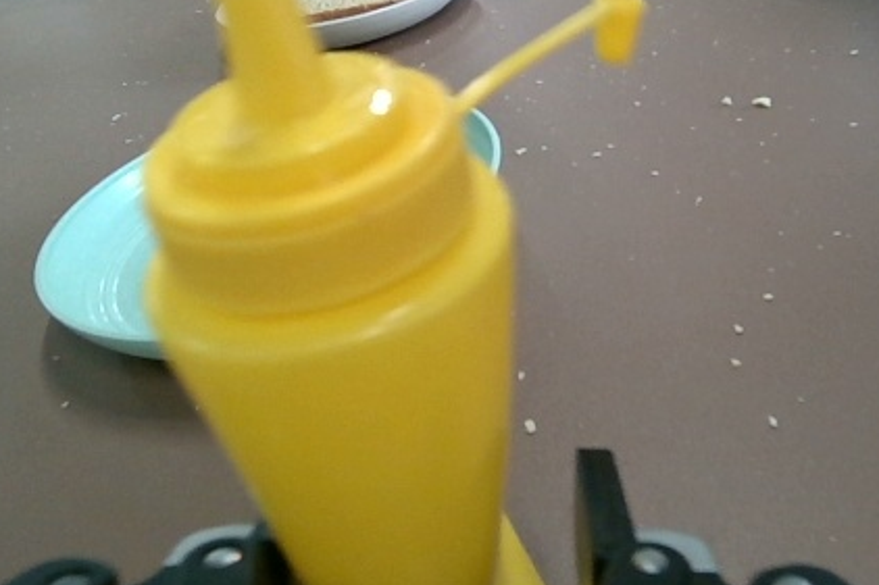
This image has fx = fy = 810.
Prompt: If the hand keeps moving straight where it points, how far until the fingertips are level with the mint-green plate at x=96, y=255?
Response: approximately 7.5 inches

Prompt: How far do the fingertips need to slide left or right to match up with the mint-green plate at x=96, y=255?
Response: 6.7 inches left

Prompt: Distance from the end of the fingers to the yellow plastic squeeze bottle, please.
Response: approximately 3.9 inches

Prompt: I'd like to know the vertical offset, gripper frame, from my fingers' line to the mint-green plate at x=96, y=255.
Response: 0.5 inches up

